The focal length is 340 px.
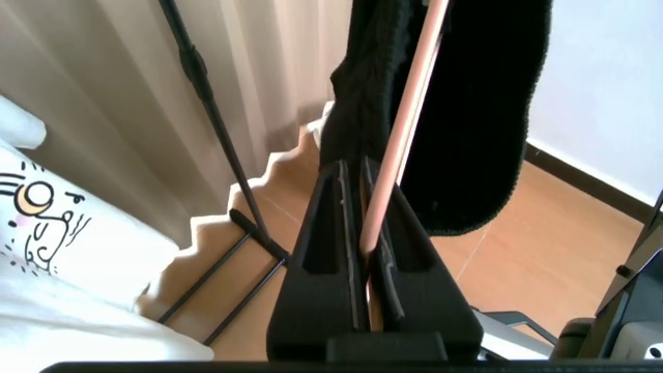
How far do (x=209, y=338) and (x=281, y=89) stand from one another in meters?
0.830

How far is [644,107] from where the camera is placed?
40.56 inches

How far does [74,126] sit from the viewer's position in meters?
0.635

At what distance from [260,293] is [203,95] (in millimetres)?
777

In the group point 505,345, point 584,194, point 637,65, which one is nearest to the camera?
point 505,345

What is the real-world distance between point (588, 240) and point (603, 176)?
0.810ft

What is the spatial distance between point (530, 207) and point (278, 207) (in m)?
0.985

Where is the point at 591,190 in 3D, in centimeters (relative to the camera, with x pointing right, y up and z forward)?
(102.7, -1.9, 132.6)

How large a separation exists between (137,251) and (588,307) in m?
1.369

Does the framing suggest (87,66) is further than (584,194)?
No

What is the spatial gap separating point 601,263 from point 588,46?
74.7cm

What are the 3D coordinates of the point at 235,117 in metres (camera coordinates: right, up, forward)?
(-0.284, 0.205, 1.021)

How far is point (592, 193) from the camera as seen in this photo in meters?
1.332

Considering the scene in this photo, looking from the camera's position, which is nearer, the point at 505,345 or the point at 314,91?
the point at 505,345

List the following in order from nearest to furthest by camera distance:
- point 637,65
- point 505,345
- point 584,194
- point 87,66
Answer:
point 87,66 < point 505,345 < point 637,65 < point 584,194

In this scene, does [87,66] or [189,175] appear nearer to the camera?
[87,66]

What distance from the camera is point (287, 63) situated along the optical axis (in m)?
1.049

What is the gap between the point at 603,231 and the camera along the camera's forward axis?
1.264 m

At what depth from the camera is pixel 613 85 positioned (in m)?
1.043

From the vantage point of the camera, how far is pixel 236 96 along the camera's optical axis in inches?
37.61

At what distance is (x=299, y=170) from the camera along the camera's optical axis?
1.410 metres

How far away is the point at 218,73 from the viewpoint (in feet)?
2.858

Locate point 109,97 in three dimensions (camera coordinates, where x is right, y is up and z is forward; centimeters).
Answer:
(-45.8, 18.2, 69.9)
